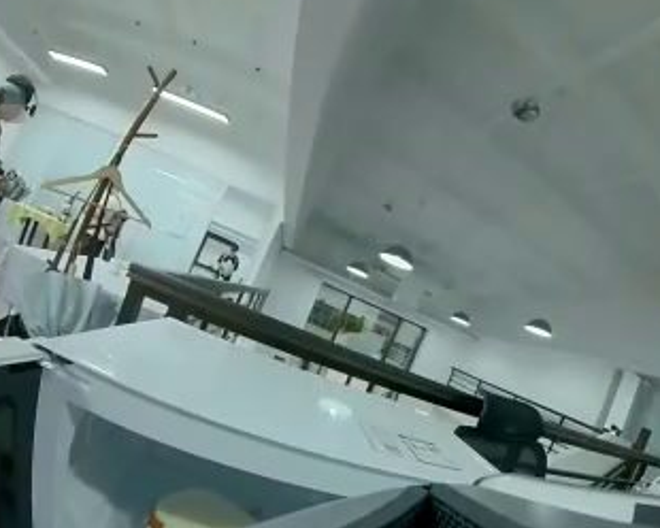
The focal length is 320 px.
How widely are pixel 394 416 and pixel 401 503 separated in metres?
0.33

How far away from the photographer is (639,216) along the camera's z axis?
257.3 centimetres

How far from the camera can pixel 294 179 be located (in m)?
3.31

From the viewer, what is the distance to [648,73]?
4.909 ft

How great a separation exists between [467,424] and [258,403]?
0.93 m

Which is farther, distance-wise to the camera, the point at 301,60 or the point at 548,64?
the point at 548,64

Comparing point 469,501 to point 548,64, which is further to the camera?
point 548,64

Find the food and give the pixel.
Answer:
[190, 522]

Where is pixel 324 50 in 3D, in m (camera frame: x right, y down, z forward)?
(-0.067, -1.007, 1.468)

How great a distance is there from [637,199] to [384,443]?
389.0 cm

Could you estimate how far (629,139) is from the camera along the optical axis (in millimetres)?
2060

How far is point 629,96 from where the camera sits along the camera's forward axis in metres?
1.76

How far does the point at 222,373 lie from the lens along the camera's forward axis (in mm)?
317

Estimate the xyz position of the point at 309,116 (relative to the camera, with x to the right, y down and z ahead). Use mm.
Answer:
(-152, -937, 2075)

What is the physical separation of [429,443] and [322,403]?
0.423 feet

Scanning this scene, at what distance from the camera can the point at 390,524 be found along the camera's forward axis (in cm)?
7.2

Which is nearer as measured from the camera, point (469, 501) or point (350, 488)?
point (469, 501)

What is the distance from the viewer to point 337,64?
5.164 ft
